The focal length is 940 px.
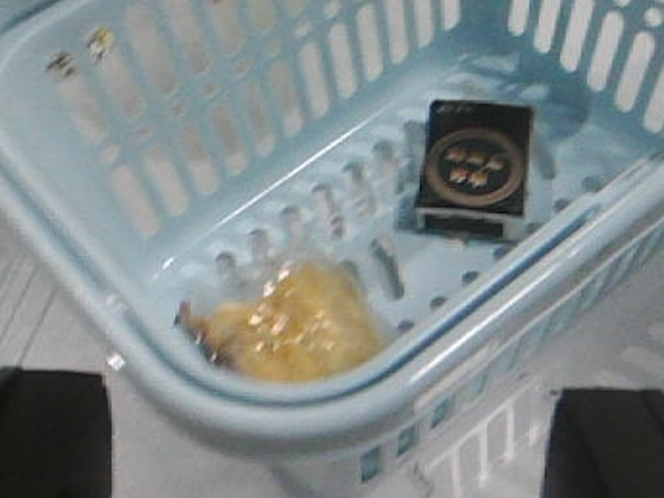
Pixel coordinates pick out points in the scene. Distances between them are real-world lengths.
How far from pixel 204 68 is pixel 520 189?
6.45 inches

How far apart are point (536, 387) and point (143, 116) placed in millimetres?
222

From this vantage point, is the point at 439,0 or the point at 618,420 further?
the point at 439,0

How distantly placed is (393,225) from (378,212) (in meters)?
0.012

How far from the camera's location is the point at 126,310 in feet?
0.904

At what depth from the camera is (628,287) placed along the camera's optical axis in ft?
1.543

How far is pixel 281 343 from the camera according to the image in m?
0.394

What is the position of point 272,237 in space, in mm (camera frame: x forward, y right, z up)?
(498, -32, 6)

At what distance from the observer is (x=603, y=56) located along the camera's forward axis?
0.510 m

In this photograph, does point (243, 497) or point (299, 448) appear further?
point (243, 497)

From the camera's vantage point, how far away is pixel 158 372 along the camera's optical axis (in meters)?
0.264

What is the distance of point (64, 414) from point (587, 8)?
0.464 meters

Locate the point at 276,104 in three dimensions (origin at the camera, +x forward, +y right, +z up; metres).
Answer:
(0.481, -0.029, 0.074)

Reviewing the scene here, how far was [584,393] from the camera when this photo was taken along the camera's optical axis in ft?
0.360

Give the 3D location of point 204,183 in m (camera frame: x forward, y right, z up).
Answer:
(0.489, -0.066, 0.034)

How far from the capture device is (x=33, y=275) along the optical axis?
19.96 inches

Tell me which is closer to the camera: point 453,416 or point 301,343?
point 301,343

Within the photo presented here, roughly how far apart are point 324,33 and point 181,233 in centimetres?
12.7

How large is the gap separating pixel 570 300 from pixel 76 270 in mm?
234

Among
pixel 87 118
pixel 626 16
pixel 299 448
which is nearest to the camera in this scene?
pixel 299 448

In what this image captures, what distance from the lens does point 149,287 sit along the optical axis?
48.7 cm

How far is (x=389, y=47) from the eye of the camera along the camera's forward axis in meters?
0.510

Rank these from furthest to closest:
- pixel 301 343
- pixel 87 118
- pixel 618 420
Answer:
pixel 87 118, pixel 301 343, pixel 618 420
